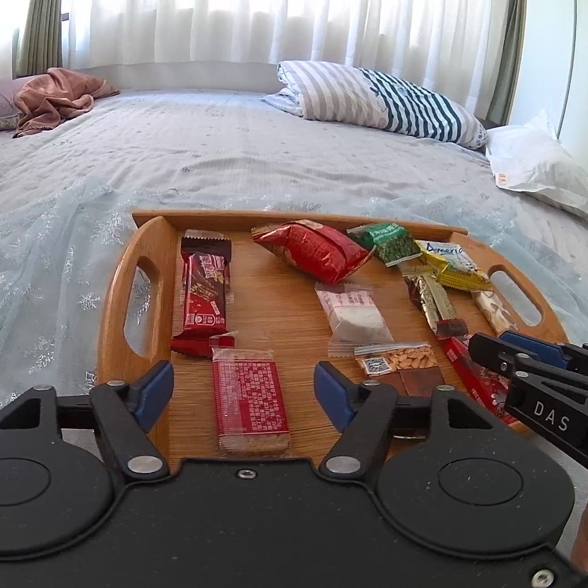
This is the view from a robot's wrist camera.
- What's the camera depth reading for the pink blanket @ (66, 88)?
(1) 166.4cm
(2) 91.0cm
(3) 304.2cm
(4) 556.1cm
- 2
- Quick check: width of the red snack bag @ (322, 252)?
(1) 3.9cm
(2) 7.8cm
- 1
- Straight-line distance, the red snack bag @ (322, 252) to the pink blanket @ (66, 88)?
(1) 28.7cm
(2) 116.3cm
(3) 57.7cm
(4) 234.4cm
- 2
